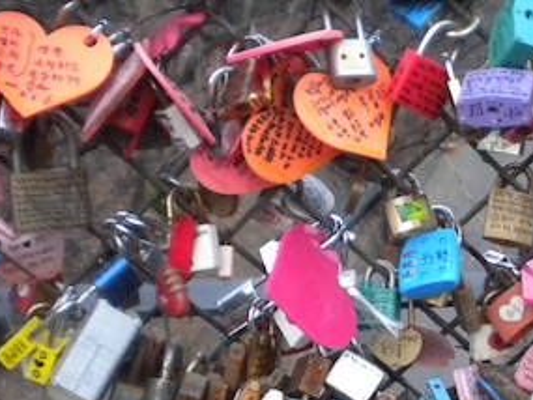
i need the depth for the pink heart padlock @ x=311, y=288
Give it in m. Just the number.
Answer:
0.991
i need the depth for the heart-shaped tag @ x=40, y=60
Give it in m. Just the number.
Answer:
0.932
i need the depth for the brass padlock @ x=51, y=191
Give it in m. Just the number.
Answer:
0.963
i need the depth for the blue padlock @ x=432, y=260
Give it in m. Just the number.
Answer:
0.998
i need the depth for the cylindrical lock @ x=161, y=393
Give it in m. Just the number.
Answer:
0.996
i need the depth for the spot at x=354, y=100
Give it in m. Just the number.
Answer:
0.973
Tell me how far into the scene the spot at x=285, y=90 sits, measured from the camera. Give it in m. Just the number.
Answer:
0.975
